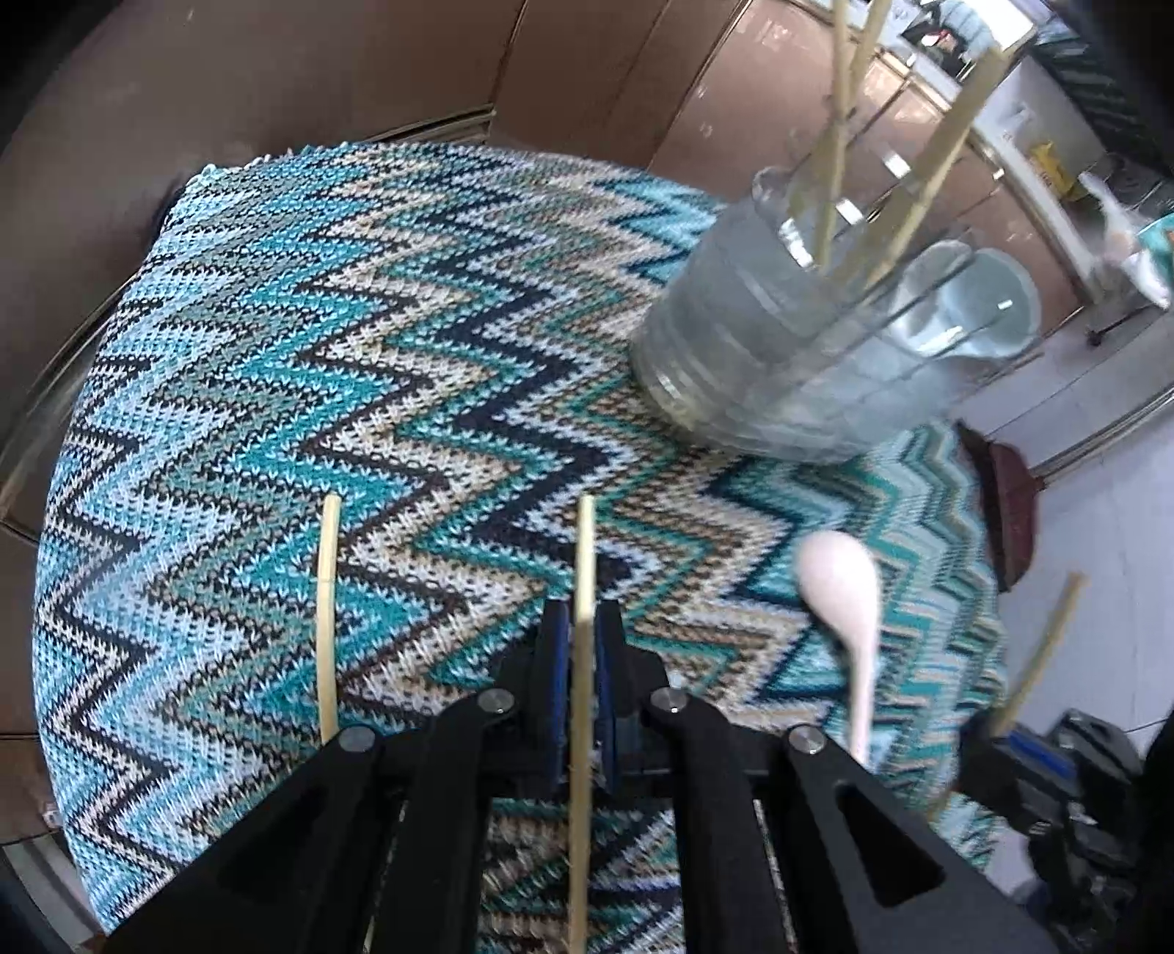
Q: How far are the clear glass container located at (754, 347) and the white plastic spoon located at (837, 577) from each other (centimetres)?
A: 10.8
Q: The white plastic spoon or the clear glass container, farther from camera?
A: white plastic spoon
